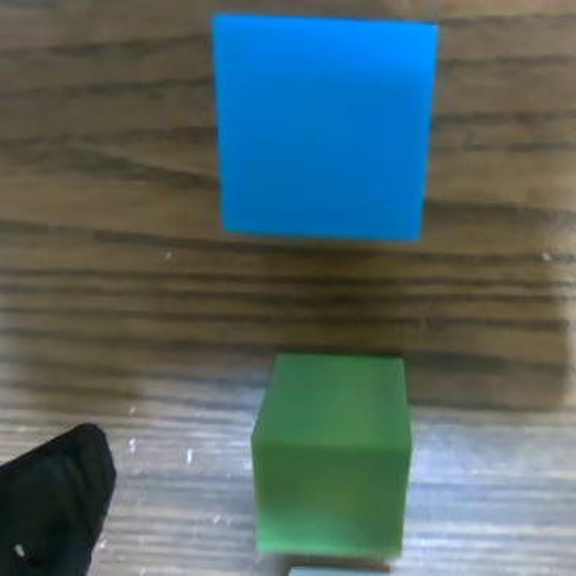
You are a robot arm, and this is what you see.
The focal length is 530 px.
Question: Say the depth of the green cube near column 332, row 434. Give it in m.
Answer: 0.086m

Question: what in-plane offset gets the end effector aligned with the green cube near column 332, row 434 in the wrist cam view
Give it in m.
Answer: 0.004m left, then 0.013m up

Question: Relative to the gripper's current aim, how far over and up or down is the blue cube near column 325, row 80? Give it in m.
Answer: 0.004m left, then 0.066m up

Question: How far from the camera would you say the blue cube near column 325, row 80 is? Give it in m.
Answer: 0.068m

